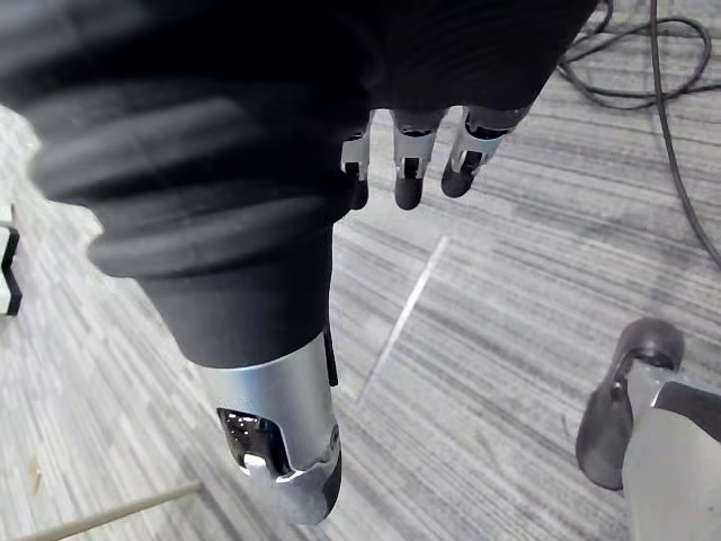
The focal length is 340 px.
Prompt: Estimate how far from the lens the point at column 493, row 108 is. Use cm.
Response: I'd estimate 9.4 cm.

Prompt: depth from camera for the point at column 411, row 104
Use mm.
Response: Close to 81 mm.

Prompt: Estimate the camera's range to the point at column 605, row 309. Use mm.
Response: 406 mm.

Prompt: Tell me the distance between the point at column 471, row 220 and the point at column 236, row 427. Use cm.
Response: Best guess: 50.2 cm.

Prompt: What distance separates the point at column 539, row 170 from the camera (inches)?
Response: Its depth is about 18.3 in.

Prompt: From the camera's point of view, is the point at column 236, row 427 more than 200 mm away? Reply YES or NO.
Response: NO

